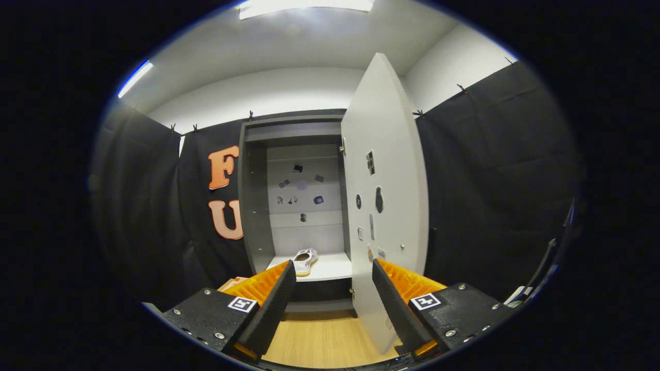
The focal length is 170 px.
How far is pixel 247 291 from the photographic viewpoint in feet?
0.280

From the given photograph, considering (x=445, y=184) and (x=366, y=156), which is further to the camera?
(x=445, y=184)

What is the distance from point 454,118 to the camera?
825 mm

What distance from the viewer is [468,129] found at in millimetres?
727

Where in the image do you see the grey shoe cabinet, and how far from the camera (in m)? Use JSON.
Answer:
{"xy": [255, 206], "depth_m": 0.595}

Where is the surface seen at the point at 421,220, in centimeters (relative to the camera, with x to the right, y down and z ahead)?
(9.3, 3.5, 16.2)

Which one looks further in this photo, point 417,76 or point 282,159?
point 417,76

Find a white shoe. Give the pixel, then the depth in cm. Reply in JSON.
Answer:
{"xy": [305, 260], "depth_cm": 55.1}

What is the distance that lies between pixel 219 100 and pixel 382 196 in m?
1.903

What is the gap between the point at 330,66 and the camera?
4.930 ft

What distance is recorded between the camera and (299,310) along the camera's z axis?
51.6 cm

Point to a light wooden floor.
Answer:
(319, 340)

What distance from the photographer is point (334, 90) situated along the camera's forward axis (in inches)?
57.44

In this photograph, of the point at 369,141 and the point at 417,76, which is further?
the point at 417,76

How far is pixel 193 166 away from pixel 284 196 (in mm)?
898

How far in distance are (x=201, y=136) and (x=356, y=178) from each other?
4.523ft

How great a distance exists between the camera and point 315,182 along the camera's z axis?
0.810 meters

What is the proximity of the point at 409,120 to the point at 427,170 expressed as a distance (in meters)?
1.164

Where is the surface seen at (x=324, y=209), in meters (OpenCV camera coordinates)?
(-0.045, 0.096, 0.797)

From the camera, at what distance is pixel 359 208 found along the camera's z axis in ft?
1.301
